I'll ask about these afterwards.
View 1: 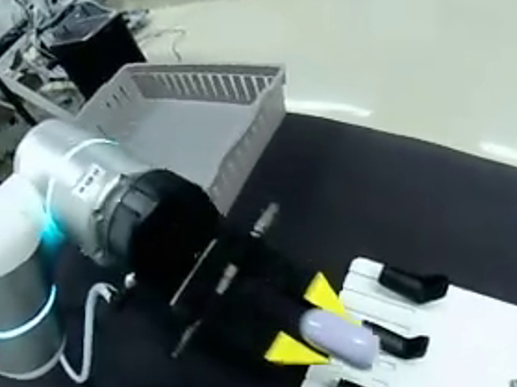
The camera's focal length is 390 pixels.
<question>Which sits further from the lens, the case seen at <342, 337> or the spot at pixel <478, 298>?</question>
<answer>spot at pixel <478, 298></answer>
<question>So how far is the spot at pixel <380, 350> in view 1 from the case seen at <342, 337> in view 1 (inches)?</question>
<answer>6.2</answer>
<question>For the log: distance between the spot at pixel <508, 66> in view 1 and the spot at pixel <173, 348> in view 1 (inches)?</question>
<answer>75.6</answer>
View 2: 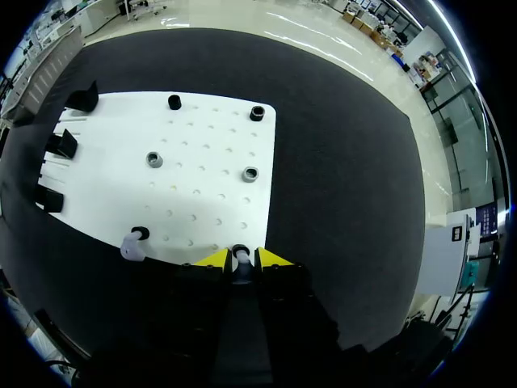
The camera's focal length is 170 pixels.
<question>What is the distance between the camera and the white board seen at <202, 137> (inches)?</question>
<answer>5.7</answer>
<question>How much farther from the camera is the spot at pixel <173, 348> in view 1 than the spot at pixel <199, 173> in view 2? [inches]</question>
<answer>10.6</answer>
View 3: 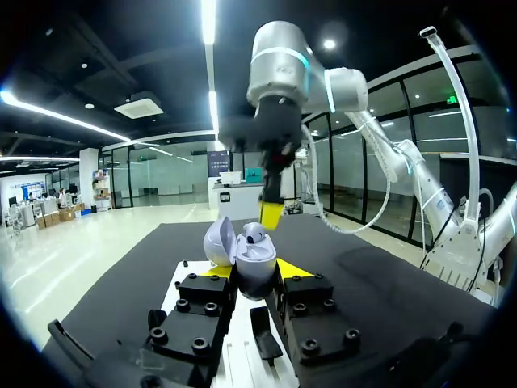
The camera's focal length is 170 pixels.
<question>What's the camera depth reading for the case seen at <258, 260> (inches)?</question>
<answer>3.7</answer>
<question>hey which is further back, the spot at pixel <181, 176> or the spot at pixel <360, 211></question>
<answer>spot at pixel <181, 176></answer>
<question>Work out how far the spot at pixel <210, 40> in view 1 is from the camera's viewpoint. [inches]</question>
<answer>95.8</answer>
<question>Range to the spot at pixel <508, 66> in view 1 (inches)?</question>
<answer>62.1</answer>
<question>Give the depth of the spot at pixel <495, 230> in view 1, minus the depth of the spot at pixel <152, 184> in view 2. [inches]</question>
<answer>9.5</answer>
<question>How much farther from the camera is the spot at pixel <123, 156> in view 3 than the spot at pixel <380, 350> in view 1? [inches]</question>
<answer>140.7</answer>
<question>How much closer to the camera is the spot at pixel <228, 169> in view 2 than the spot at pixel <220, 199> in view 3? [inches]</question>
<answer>90.2</answer>
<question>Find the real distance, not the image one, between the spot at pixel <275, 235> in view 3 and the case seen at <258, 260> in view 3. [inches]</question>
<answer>18.3</answer>
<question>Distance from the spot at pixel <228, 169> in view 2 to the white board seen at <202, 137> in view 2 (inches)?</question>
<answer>1.5</answer>
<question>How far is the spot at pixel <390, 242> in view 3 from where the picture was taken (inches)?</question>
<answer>65.8</answer>
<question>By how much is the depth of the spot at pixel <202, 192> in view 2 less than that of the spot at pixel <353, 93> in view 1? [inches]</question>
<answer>62.4</answer>
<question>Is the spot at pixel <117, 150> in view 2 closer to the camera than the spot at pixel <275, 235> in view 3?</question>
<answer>yep</answer>
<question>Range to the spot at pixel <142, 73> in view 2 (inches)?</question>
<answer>5.8</answer>
